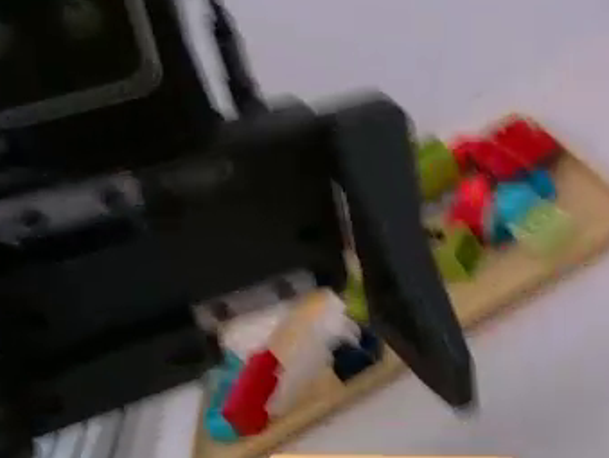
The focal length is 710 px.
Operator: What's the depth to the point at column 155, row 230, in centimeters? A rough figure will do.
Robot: 19 cm
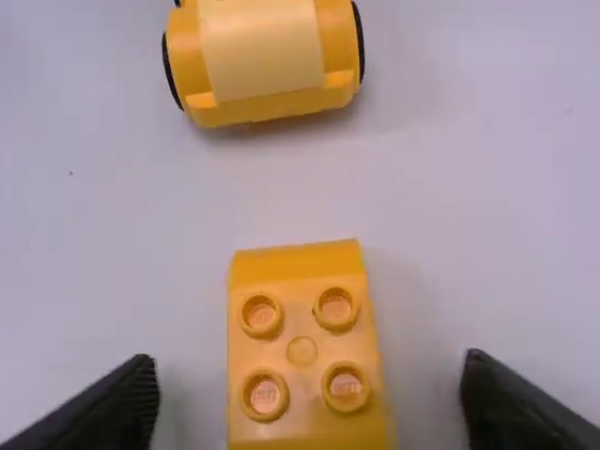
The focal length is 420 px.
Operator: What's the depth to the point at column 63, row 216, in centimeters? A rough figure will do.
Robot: 13 cm
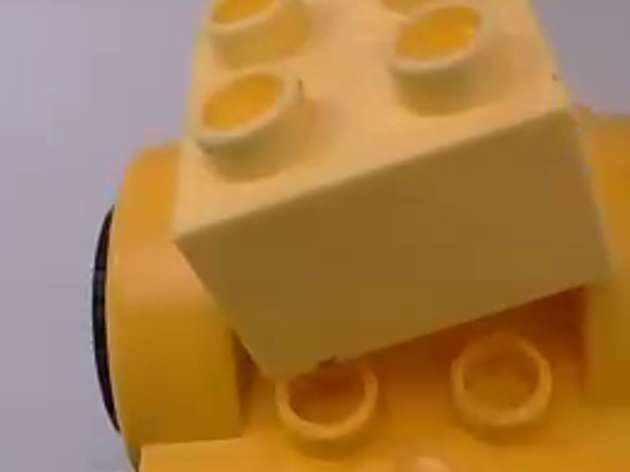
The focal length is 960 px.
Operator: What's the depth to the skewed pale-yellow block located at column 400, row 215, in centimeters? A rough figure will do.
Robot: 8 cm
